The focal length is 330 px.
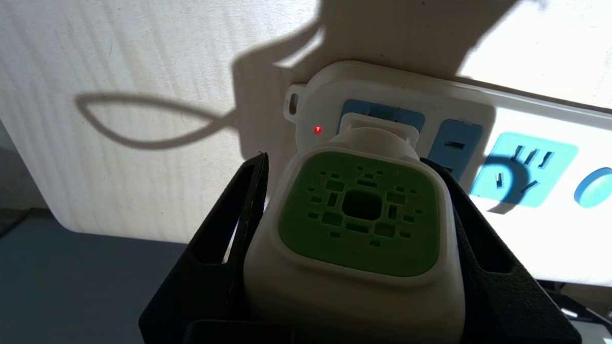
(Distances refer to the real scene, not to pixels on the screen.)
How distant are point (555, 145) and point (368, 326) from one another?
5.38 inches

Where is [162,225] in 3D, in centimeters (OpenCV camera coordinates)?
(-11.0, 4.1, 25.4)

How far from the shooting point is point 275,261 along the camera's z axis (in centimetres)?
8.0

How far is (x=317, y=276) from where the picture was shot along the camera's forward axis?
0.255ft

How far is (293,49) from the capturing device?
0.171 m

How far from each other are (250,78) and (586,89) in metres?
0.174

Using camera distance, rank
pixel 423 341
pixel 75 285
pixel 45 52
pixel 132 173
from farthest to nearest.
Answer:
pixel 75 285 > pixel 132 173 > pixel 45 52 > pixel 423 341

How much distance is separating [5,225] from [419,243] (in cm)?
163.5

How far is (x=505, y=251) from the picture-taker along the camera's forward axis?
0.091 m

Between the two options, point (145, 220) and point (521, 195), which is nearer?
point (521, 195)

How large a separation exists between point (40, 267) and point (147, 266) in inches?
13.52

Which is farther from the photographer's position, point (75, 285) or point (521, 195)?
point (75, 285)

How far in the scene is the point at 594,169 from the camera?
0.154 m

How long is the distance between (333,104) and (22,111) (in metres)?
0.199

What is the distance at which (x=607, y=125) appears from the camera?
0.150m

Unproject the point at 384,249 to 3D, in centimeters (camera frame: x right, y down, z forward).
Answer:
(1.9, 1.9, 8.1)

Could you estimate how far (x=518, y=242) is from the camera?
0.219 meters

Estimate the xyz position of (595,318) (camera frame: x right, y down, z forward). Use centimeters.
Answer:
(42.7, 21.6, 47.3)

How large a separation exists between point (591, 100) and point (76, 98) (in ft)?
0.942

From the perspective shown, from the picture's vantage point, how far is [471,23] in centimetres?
15.5

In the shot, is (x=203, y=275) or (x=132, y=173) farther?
(x=132, y=173)

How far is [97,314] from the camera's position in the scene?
988 mm

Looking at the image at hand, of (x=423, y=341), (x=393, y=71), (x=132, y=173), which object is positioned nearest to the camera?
(x=423, y=341)
